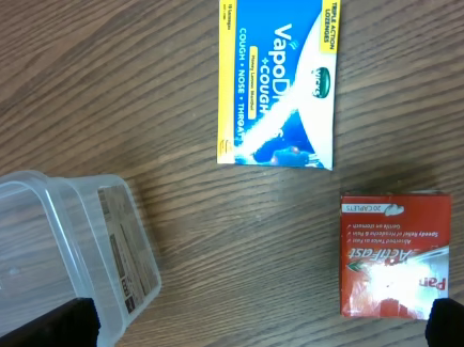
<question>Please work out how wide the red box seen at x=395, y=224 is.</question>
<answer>It's about 6.8 cm across.</answer>
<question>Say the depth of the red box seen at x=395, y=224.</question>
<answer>About 22.8 cm from the camera.</answer>
